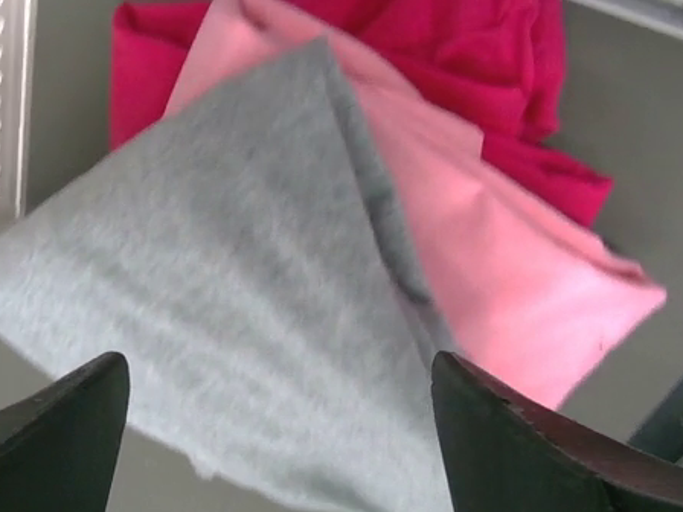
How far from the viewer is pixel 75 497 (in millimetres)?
104

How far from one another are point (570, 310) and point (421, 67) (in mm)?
106

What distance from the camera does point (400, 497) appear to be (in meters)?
0.22

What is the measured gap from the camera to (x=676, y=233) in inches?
10.17

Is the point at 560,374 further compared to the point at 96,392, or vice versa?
the point at 560,374

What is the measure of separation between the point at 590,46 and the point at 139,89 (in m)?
0.18

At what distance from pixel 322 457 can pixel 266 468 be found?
34mm

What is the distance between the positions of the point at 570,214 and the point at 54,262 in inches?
8.16

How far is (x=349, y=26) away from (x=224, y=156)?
0.08 m

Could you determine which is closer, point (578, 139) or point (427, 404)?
point (427, 404)

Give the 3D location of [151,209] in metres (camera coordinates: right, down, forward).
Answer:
(-0.069, -0.017, 0.214)

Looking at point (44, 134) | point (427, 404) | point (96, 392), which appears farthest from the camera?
point (44, 134)

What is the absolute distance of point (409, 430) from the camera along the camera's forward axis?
0.636 ft

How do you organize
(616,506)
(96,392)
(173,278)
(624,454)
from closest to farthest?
(616,506) → (624,454) → (96,392) → (173,278)

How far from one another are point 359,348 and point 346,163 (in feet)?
0.20

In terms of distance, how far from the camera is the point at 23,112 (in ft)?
0.95

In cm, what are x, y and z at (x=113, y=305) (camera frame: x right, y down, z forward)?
(-9.3, 2.0, 23.6)

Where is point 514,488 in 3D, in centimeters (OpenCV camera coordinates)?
(2.8, 3.7, 9.6)

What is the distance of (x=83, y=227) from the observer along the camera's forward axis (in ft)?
0.74

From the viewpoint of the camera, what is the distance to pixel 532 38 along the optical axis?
0.22 m

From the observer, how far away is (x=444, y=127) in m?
0.23

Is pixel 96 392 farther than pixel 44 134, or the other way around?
pixel 44 134

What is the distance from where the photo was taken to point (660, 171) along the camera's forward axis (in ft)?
0.82
